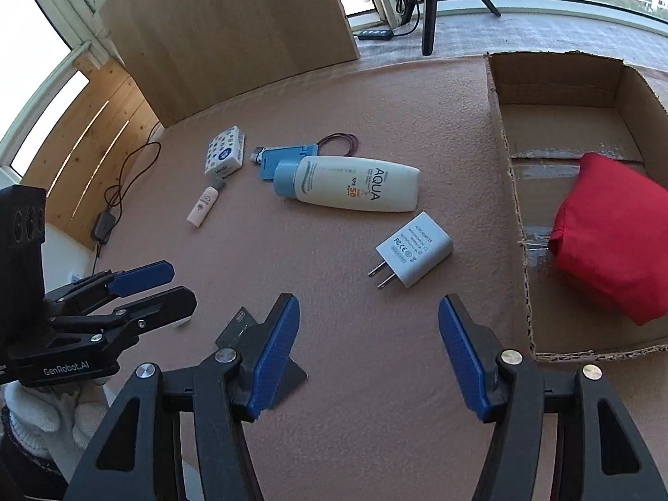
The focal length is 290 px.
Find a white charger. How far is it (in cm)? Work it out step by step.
Position in the image: (410, 250)
Opposite edges: (391, 235), (424, 275)
Size in the image = sqrt((424 - 391)**2 + (275 - 235)**2) = 52 px
True size ~ 3.8 cm
Depth = focal length * true size / size in the image = 290 * 3.8 / 52 = 21.2 cm
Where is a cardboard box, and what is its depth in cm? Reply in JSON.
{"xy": [512, 190], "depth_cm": 15.5}
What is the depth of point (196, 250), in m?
0.314
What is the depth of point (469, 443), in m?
0.144
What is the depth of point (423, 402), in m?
0.169
